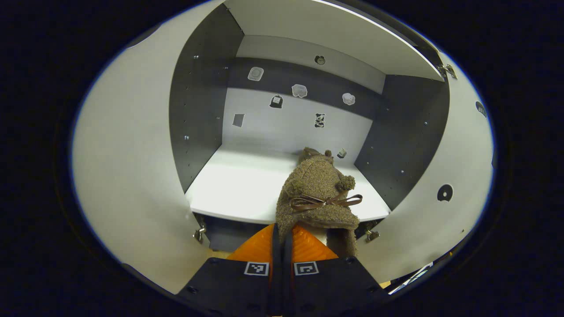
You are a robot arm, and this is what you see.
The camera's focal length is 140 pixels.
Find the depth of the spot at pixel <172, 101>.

5.4 inches

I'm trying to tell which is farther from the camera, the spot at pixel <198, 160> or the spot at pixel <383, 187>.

the spot at pixel <383, 187>

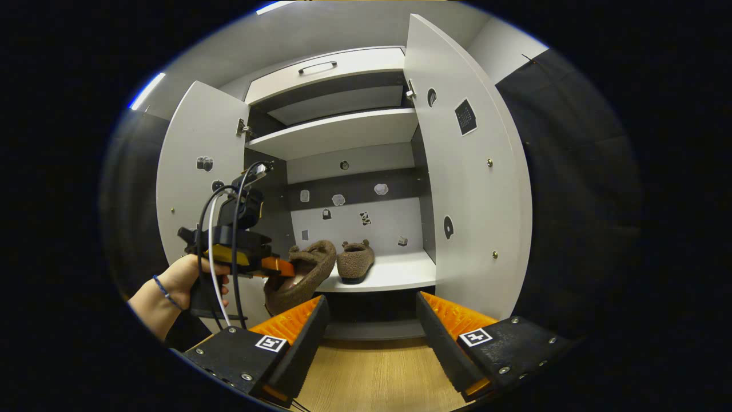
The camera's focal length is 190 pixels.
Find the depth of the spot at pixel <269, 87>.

15.3 inches

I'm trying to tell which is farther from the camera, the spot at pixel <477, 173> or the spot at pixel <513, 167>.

the spot at pixel <477, 173>

